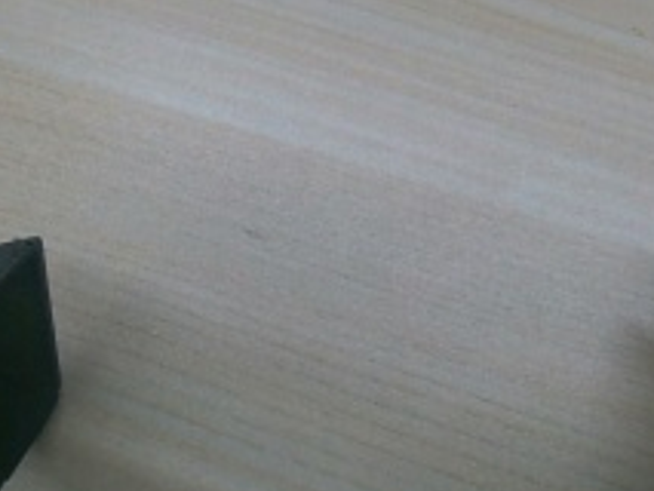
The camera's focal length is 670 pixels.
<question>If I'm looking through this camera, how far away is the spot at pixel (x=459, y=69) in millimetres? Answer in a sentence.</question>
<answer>In this image, the depth of the spot at pixel (x=459, y=69) is roughly 122 mm.</answer>
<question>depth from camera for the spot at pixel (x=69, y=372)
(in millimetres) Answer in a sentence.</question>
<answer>In camera coordinates, the spot at pixel (x=69, y=372) has a depth of 99 mm.</answer>
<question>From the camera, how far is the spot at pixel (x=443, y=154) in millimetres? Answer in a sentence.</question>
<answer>The spot at pixel (x=443, y=154) sits 115 mm from the camera.</answer>
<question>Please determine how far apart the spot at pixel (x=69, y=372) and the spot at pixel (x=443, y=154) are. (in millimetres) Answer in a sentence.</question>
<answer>Between the spot at pixel (x=69, y=372) and the spot at pixel (x=443, y=154), the distance is 69 mm.</answer>
